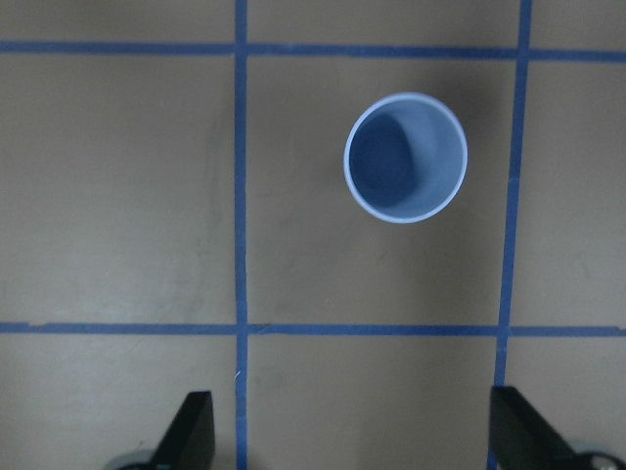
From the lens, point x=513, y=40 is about 0.378 metres away.
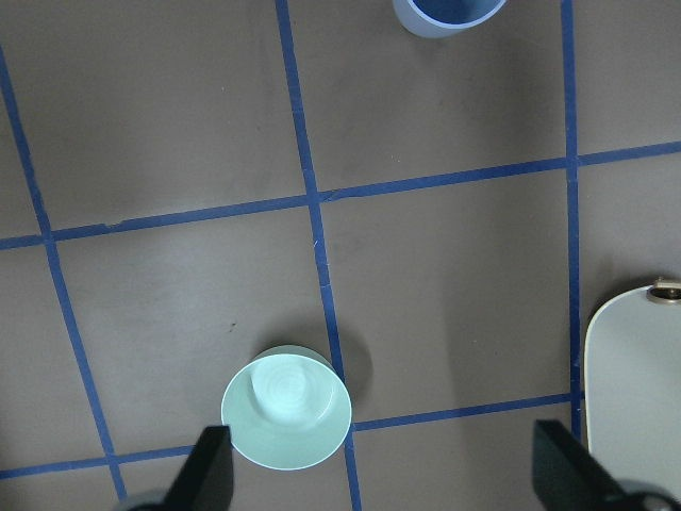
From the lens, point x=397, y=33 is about 0.416 metres away.
